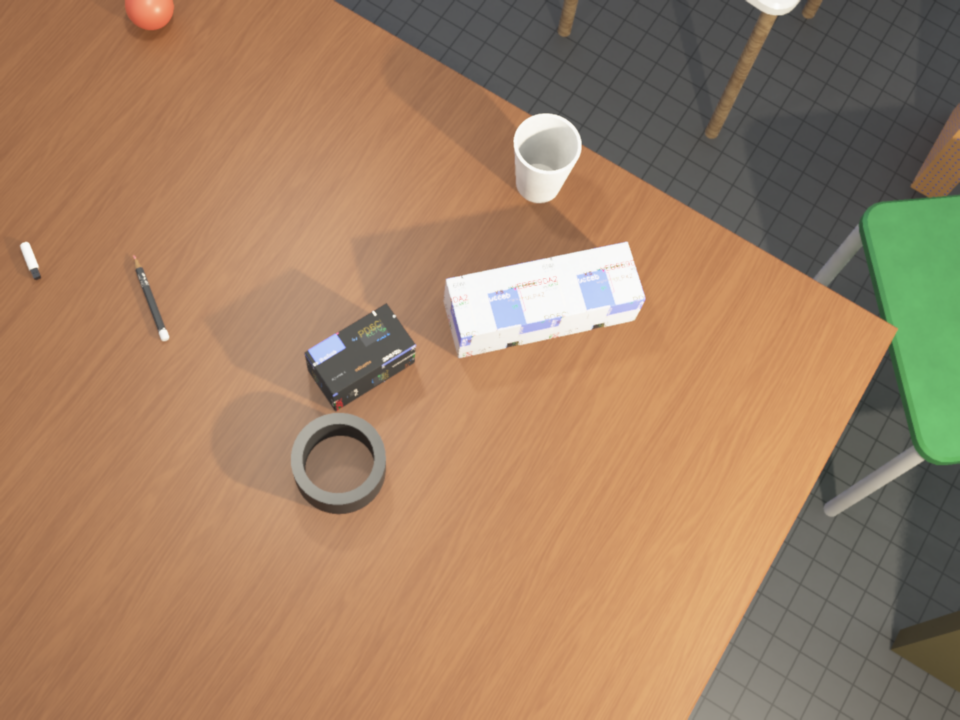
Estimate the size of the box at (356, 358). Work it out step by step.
Real size ≈ 11.1 cm
Opposite edges: (317, 383), (404, 329)
Apparent size = √((404 - 317)² + (383 - 329)²) = 102 px
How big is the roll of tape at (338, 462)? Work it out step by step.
Real size ≈ 10.6 cm
Opposite edges: (338, 413), (338, 513)
Apparent size = 513 - 413 = 100 px
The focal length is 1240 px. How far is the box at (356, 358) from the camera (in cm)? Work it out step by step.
Distance = focal length × real size / apparent size = 1240 × 11.1 / 102 = 134.9 cm
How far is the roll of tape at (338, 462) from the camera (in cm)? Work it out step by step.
Distance = focal length × real size / apparent size = 1240 × 10.6 / 100 = 131.4 cm
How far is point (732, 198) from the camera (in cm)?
252.2
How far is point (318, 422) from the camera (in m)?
1.328
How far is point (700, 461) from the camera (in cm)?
139.3
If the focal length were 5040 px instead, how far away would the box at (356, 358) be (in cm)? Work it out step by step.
Distance = focal length × real size / apparent size = 5040 × 11.1 / 102 = 548.5 cm
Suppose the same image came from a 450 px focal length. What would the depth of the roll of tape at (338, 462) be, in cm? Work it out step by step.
Distance = focal length × real size / apparent size = 450 × 10.6 / 100 = 47.7 cm
